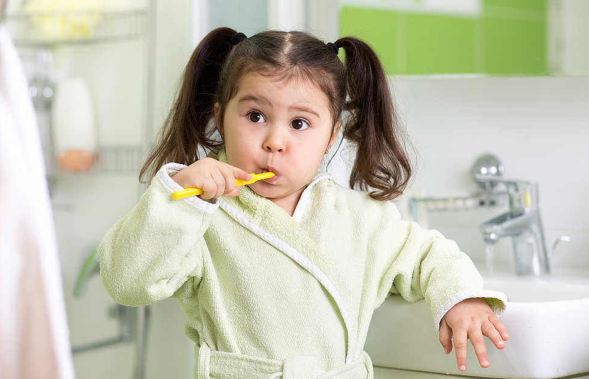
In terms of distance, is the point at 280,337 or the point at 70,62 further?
the point at 70,62

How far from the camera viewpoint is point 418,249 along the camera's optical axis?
0.86m

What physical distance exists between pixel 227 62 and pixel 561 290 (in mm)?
645

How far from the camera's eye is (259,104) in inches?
30.2

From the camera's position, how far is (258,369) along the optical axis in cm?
74

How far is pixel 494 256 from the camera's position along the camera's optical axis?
4.03 feet

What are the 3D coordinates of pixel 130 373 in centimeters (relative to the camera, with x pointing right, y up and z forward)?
(-42, -47, 161)

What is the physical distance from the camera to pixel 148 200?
68cm

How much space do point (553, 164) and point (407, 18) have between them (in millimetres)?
396

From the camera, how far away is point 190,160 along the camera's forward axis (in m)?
0.89

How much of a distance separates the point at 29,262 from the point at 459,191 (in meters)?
0.80

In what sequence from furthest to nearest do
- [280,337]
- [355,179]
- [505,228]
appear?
[505,228], [355,179], [280,337]

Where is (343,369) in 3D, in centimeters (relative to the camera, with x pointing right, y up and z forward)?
(6, -22, 78)

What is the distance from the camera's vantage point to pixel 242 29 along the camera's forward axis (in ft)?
4.65

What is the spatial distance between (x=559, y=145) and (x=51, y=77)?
48.2 inches

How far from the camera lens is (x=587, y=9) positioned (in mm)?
1096

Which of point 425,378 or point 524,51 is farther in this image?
point 524,51

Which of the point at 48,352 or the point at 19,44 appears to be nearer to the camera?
the point at 48,352

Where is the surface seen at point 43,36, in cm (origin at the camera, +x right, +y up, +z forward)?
(-65, 39, 162)

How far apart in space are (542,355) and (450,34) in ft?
2.23

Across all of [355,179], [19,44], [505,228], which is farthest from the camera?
[19,44]

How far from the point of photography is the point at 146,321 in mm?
1550

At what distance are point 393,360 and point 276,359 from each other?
0.19 metres
